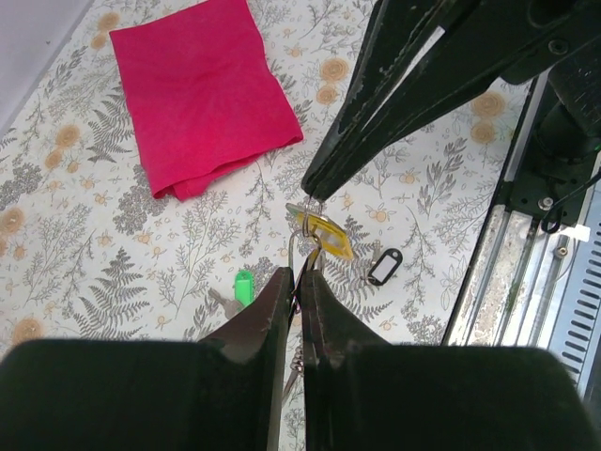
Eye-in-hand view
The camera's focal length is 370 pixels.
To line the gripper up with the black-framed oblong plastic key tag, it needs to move 10.3cm right.
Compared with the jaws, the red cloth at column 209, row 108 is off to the left.
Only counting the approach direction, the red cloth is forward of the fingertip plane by 35.7cm.
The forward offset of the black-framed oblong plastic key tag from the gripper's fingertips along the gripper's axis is 15.6cm.
